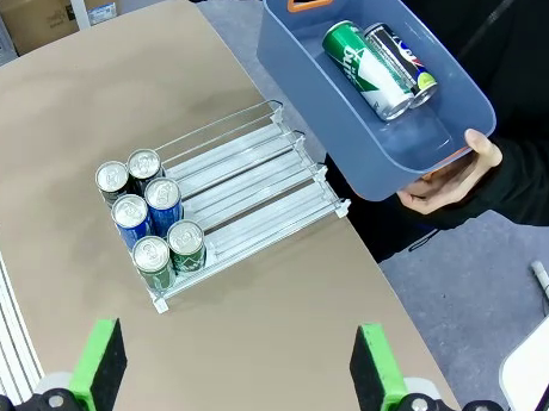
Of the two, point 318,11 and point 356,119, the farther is point 318,11.
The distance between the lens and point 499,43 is 50 cm.
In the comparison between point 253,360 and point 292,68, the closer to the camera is point 292,68.
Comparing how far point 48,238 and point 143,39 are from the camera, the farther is point 143,39.
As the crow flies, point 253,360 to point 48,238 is 42 cm.
